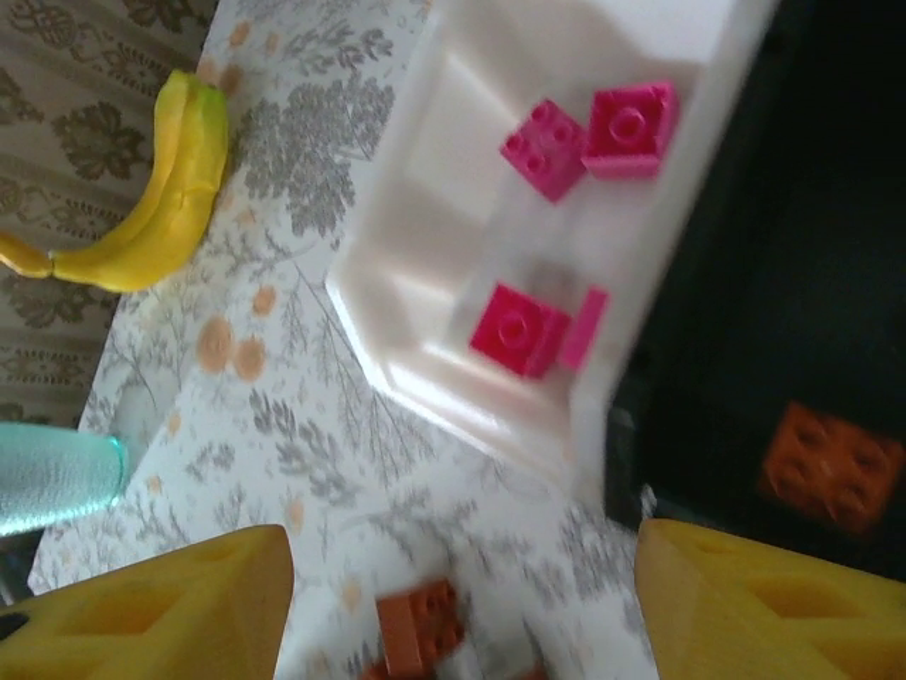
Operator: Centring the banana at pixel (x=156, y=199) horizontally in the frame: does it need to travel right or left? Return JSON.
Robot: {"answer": "right"}
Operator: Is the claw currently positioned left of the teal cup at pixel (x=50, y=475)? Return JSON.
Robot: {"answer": false}
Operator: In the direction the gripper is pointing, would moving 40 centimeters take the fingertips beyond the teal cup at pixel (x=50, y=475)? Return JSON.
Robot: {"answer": true}
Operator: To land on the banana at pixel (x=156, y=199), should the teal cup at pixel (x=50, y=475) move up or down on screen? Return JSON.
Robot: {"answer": "up"}
